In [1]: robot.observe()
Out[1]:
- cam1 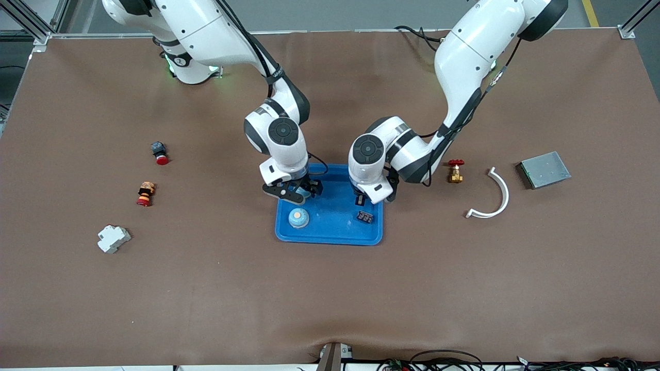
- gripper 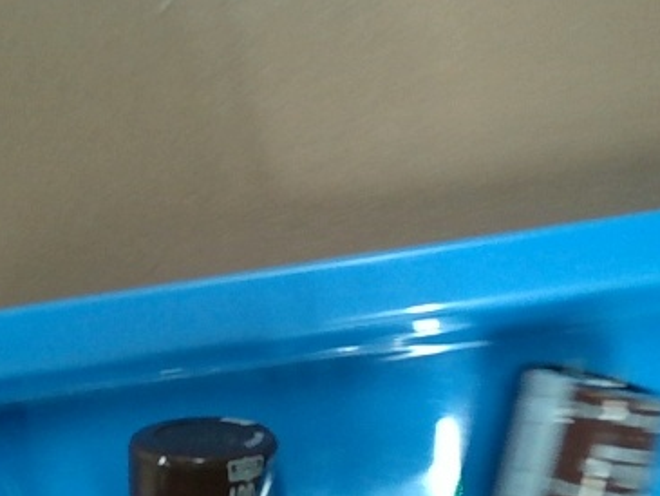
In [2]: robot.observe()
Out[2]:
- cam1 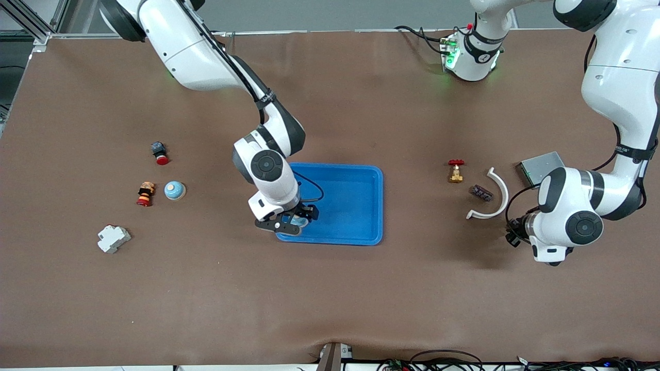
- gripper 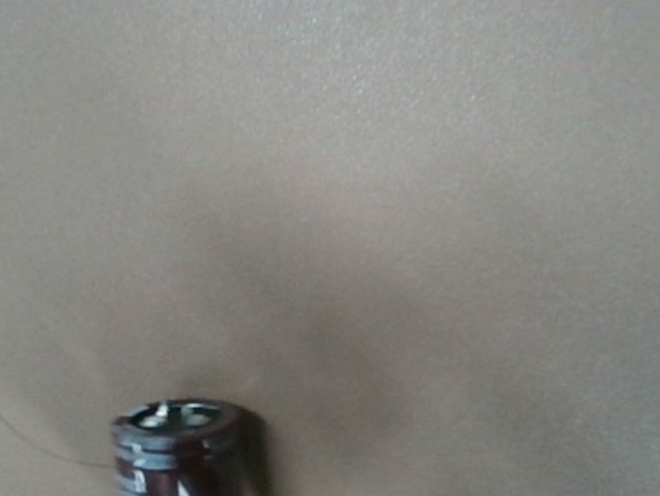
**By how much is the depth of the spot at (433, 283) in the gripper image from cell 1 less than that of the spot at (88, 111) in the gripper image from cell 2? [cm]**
2.8 centimetres

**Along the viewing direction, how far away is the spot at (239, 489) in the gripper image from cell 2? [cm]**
~15.0 centimetres

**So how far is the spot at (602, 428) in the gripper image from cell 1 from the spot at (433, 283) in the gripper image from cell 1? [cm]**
~4.5 centimetres

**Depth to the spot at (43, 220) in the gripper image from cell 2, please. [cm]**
~17.0 centimetres

